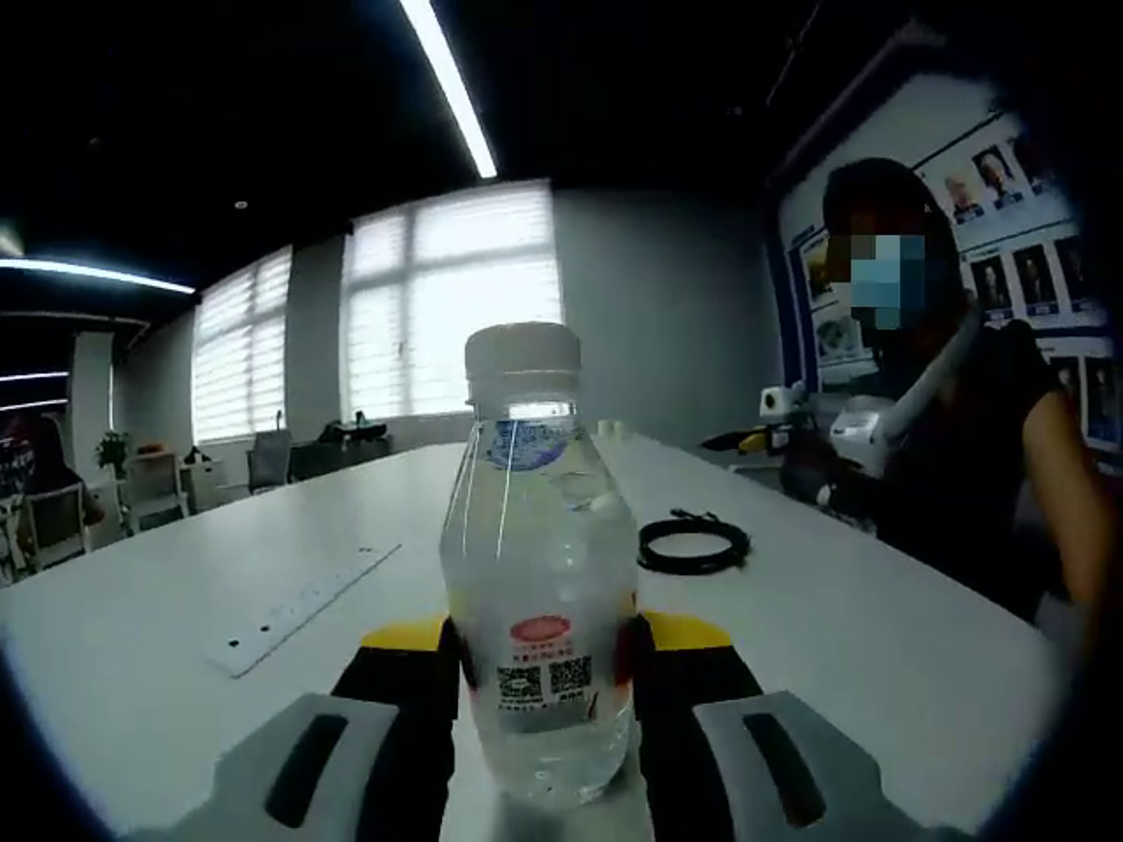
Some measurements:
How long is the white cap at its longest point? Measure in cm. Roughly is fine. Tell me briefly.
around 3 cm

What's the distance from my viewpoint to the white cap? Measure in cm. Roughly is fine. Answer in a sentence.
The depth is 9 cm.

